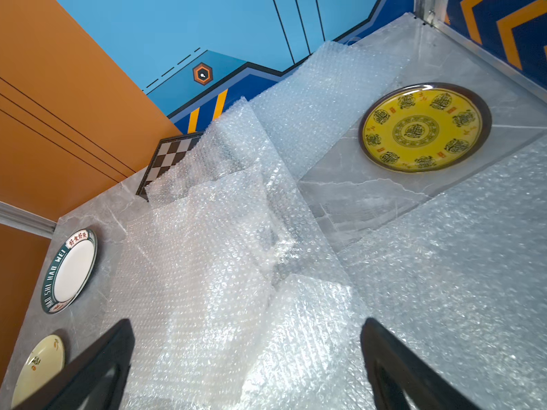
For alignment with the yellow dark-patterned round plate at 425,127, the direction of travel is right.
From the hand's current position, the bubble wrap at 309,108 is to the right.
The approach-axis offset between the TCP and the bubble wrap at 309,108 is 0.403 m.
Counting only the direction the gripper points, the yellow dark-patterned round plate at 425,127 is ahead of the jaw tips by 0.288 m.
